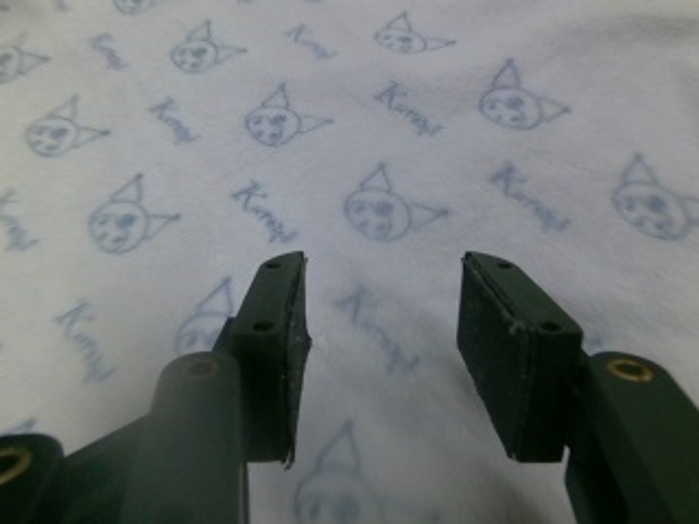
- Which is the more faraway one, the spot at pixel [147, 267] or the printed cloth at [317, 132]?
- The printed cloth at [317, 132] is further away.
